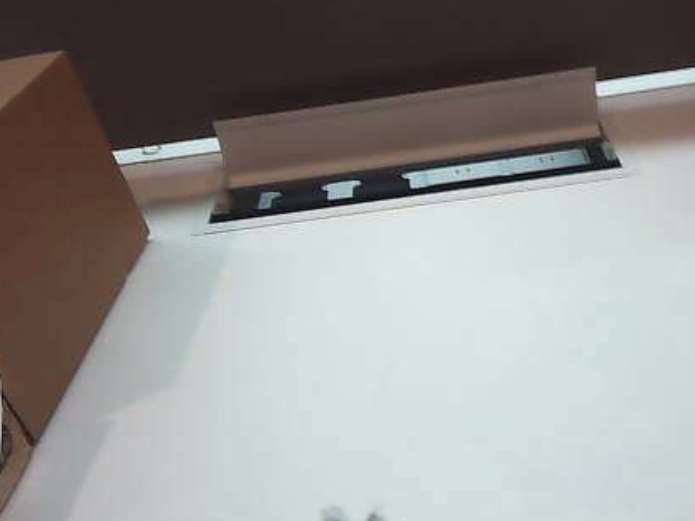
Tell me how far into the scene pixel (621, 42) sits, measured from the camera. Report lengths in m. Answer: 0.708
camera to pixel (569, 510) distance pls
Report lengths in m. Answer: 0.394
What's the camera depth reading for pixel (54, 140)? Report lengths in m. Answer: 0.575
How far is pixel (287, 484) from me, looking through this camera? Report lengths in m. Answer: 0.449
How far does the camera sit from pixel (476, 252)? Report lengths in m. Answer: 0.593
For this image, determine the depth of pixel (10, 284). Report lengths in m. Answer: 0.506
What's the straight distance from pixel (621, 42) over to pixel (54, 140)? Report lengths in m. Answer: 0.504
